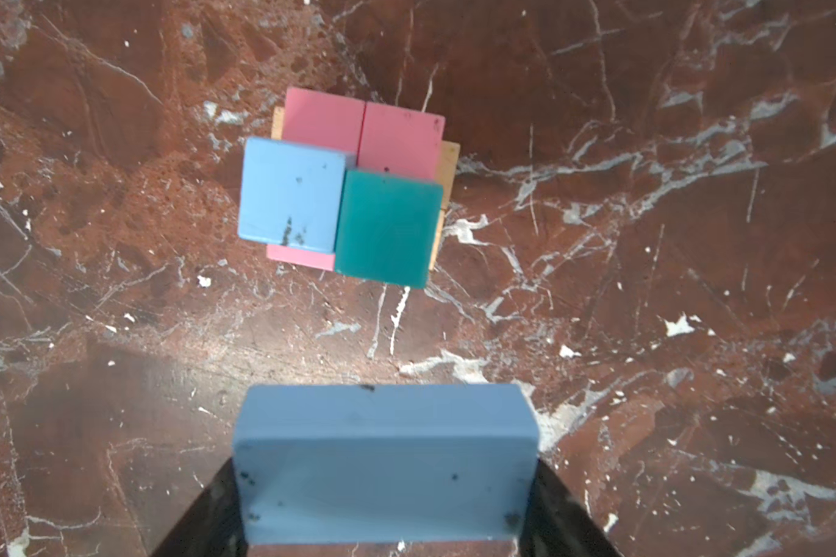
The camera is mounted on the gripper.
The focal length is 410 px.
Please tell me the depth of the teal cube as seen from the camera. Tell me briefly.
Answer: The depth is 12.3 centimetres.
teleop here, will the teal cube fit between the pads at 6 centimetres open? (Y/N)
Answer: Y
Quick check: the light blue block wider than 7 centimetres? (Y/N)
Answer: N
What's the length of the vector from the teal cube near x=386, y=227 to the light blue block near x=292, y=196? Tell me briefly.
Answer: About 2.9 centimetres apart.
